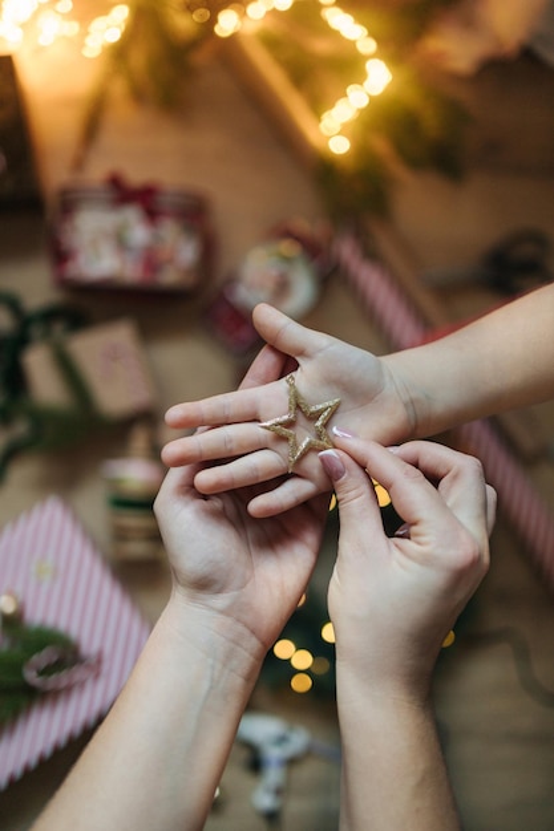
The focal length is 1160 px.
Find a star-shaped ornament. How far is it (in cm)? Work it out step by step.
Location: (310, 414)
Edge pixels: (291, 471), (292, 375)
Size in the image = √((292 - 291)² + (471 - 375)²) = 96 px
True size ≈ 6.8 cm
Depth = focal length · true size / size in the image = 1160 · 6.8 / 96 = 82.2 cm
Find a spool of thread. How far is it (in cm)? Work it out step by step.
Location: (134, 498)
Edge pixels: (133, 560), (137, 424)
Size in the image = √((137 - 133)² + (560 - 424)²) = 136 px
True size ≈ 12.5 cm
Depth = focal length · true size / size in the image = 1160 · 12.5 / 136 = 106.6 cm
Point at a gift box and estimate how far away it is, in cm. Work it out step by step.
Location: (130, 238)
Edge pixels: (52, 231), (210, 243)
Size in the image = √((210 - 52)² + (243 - 231)²) = 158 px
True size ≈ 15.0 cm
Depth = focal length · true size / size in the image = 1160 · 15.0 / 158 = 110.1 cm
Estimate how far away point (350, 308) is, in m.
1.15
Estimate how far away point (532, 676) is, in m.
1.03
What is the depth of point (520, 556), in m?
1.08
